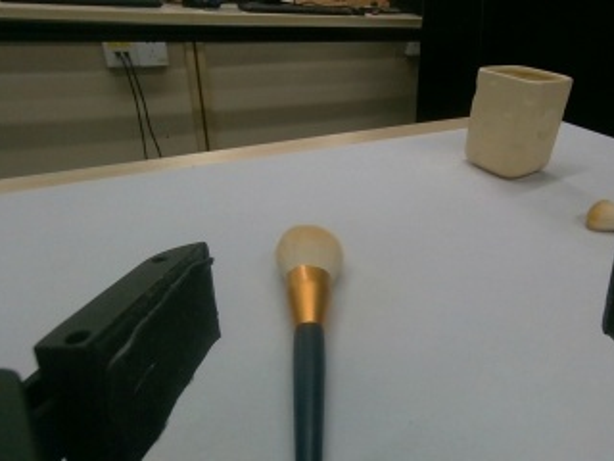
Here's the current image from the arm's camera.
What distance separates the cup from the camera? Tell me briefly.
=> That's 0.421 m.
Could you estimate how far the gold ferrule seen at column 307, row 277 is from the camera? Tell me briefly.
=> Estimated at 0.255 m.
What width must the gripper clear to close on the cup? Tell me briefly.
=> About 0.096 m, judging by the image.
